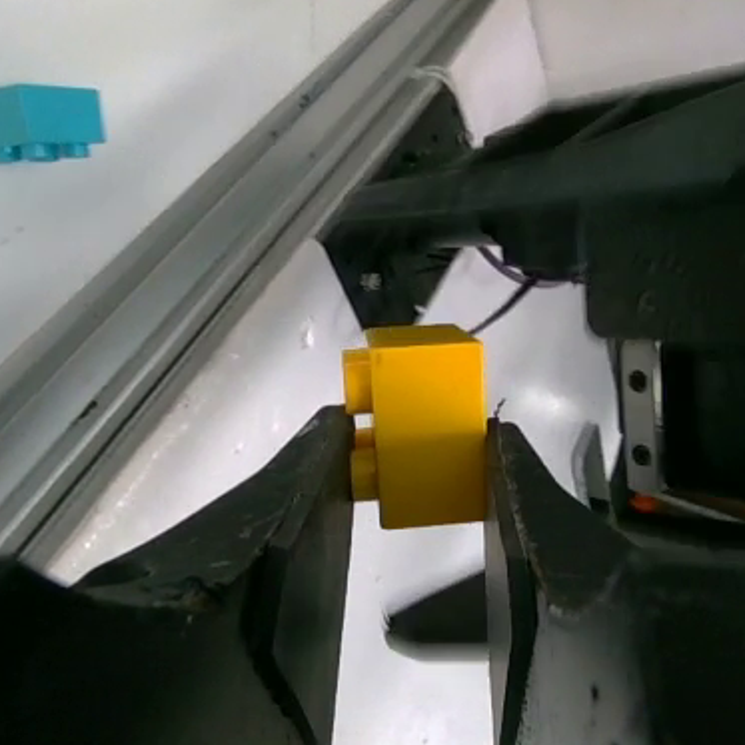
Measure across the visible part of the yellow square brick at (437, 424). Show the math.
Physical size ≈ 1.9 cm
Edge pixels: (372, 429), (485, 421)
Size in pixels = √((485 - 372)² + (429 - 421)²) = 113 px
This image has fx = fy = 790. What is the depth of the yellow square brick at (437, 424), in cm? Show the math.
Depth = focal length · physical size / size in pixels = 790 · 1.9 / 113 = 13.3 cm
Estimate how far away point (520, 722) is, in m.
0.075
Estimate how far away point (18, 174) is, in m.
0.285
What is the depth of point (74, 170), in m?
0.306
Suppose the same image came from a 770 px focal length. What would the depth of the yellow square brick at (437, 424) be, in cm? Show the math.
Depth = focal length · physical size / size in pixels = 770 · 1.9 / 113 = 12.9 cm
